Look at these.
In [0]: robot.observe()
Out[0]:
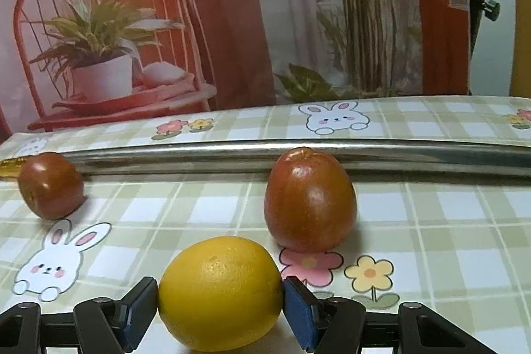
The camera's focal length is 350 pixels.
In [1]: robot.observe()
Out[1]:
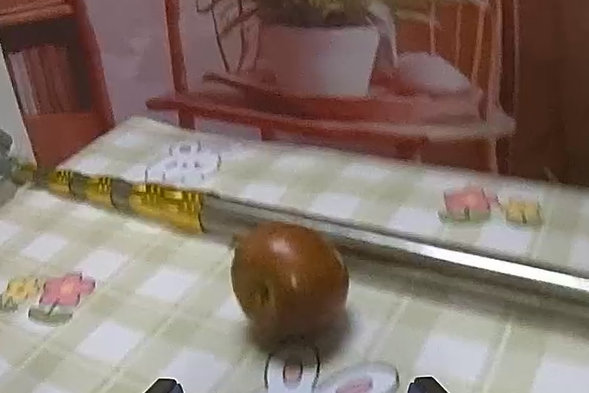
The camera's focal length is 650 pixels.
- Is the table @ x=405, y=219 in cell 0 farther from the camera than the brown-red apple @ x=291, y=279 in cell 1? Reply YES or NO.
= NO
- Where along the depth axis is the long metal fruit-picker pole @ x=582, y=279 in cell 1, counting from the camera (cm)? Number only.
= 39.1
